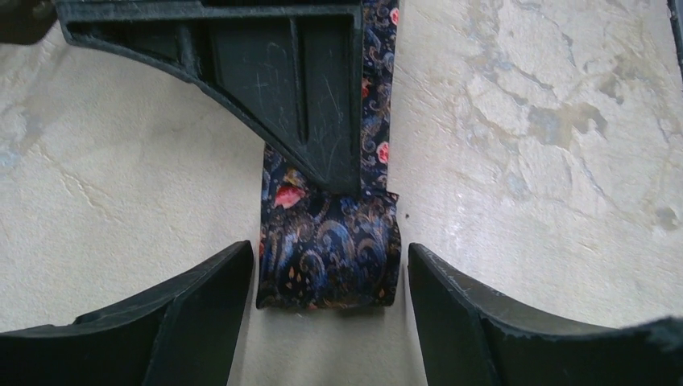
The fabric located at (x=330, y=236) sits 2 cm from the gripper's fingertips.
